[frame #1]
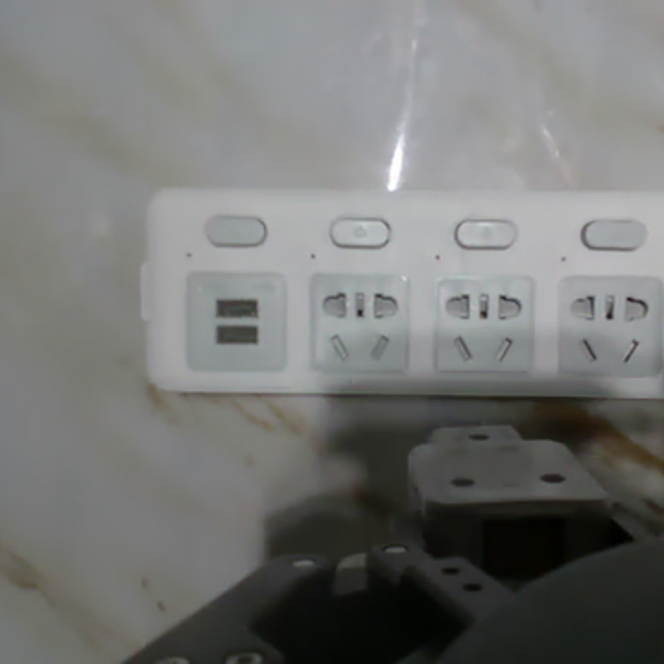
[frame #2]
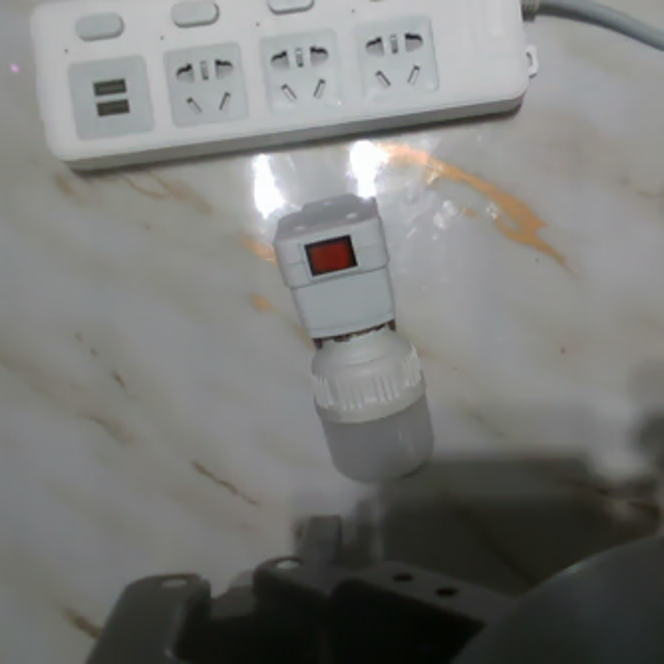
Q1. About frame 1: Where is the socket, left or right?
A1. Right

